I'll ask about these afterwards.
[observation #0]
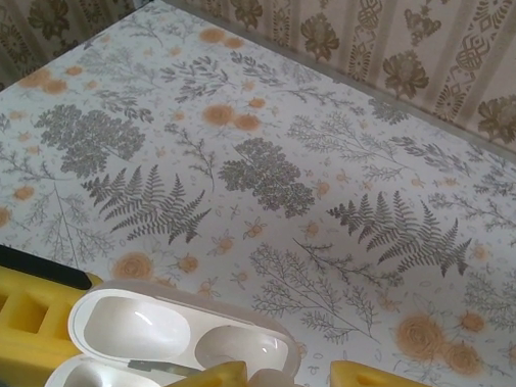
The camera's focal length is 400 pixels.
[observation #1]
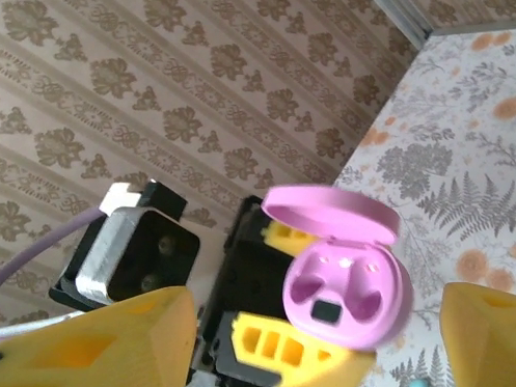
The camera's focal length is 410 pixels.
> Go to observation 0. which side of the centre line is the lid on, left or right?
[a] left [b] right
a
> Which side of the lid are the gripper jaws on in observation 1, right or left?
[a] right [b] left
b
